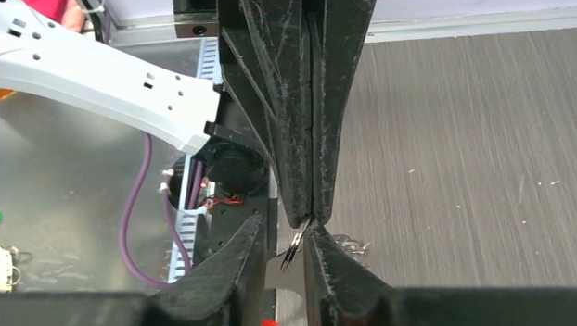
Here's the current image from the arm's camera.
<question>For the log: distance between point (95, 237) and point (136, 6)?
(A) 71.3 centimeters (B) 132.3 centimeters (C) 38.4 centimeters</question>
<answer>C</answer>
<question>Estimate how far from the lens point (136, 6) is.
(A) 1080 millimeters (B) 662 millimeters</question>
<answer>B</answer>
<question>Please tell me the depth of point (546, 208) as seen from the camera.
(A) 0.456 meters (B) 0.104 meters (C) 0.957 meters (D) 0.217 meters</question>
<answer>A</answer>
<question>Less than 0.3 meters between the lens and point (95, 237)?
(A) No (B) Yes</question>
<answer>A</answer>
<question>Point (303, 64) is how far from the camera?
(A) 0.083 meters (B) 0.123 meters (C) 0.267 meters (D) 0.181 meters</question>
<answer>B</answer>
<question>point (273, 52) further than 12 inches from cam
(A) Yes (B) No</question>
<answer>B</answer>
